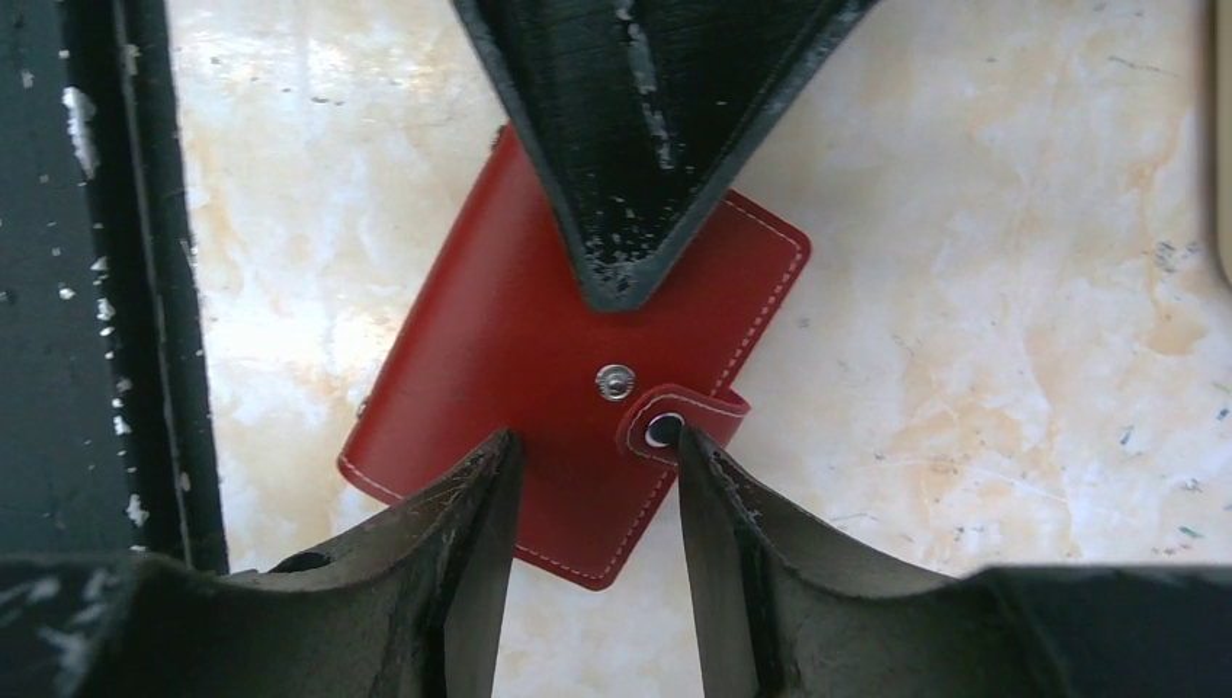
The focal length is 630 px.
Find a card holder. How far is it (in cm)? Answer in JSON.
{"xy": [501, 352], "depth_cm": 14.7}
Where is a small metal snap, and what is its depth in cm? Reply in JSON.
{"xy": [613, 378], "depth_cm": 14.7}
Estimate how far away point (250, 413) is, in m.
0.162
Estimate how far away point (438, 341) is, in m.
0.146
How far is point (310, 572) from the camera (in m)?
0.066
